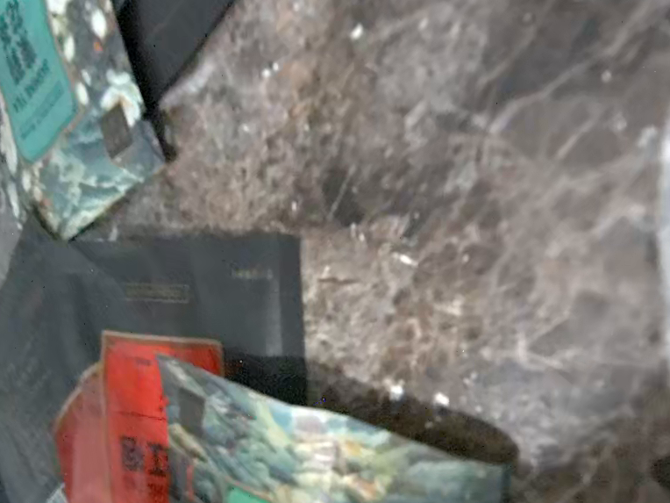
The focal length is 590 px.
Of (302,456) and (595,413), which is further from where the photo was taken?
(302,456)

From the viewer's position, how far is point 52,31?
0.445ft

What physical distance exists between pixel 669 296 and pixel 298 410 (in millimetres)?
56

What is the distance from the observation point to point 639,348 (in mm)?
69

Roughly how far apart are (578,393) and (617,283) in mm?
14

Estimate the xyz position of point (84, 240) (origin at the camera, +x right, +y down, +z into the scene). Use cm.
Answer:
(-6.2, -0.2, 15.0)

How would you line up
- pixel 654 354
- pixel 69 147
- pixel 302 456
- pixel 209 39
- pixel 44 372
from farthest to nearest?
pixel 44 372 → pixel 69 147 → pixel 209 39 → pixel 302 456 → pixel 654 354

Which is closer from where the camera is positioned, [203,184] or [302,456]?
[302,456]

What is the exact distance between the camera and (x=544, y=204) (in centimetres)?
7.6

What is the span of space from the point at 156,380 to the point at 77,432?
0.140 ft

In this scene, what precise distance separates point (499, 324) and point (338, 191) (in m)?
0.03

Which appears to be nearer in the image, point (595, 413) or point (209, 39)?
point (595, 413)

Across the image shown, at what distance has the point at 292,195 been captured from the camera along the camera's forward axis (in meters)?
0.10

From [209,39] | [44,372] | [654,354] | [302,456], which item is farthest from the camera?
[44,372]

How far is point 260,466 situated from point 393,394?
0.090ft

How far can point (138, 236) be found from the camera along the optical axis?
0.448 feet

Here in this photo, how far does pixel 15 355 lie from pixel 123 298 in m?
0.06

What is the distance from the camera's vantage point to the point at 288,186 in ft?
0.34

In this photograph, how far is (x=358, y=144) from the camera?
0.09 metres

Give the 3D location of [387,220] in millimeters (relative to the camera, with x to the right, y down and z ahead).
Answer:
(8, -4, 92)

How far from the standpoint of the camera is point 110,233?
14.4 centimetres

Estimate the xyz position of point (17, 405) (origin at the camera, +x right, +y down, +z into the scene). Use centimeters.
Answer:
(-9.5, 4.4, 17.7)

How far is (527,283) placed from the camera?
0.255 feet
